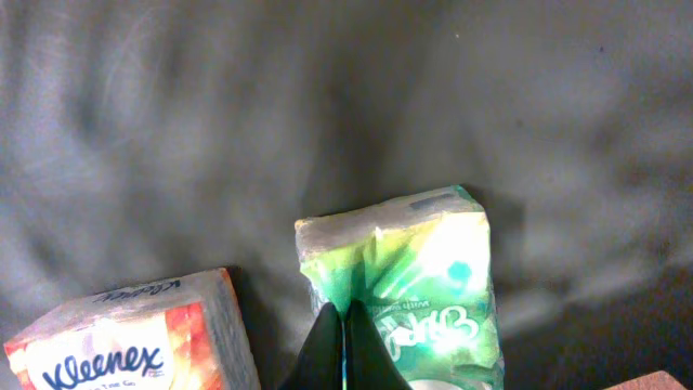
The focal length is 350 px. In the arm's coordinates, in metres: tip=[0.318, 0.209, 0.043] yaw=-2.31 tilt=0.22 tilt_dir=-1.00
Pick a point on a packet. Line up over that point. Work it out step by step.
Packet: pixel (395, 255)
Going straight down, the gripper lands at: (341, 284)
Gap right in the picture ≈ 0.014 m
Gap up in the picture ≈ 0.018 m
Picture right, in the arm's axes = (cos(yaw), sin(yaw)) = (cos(-2.31), sin(-2.31)) = (-0.674, -0.739)
Picture up, in the arm's axes = (-sin(yaw), cos(yaw)) = (0.739, -0.674)
Move = gap right × picture right + gap up × picture up = 0.014 × (-0.674, -0.739) + 0.018 × (0.739, -0.674) = (0.004, -0.022) m
New position = tip + move = (0.318, 0.209) + (0.004, -0.022) = (0.322, 0.187) m
Length of the move = √(0.004² + (-0.022)²) = 0.022 m
Lined up before the move (within 0.02 m)? 0.022 ≥ 0.02, so no
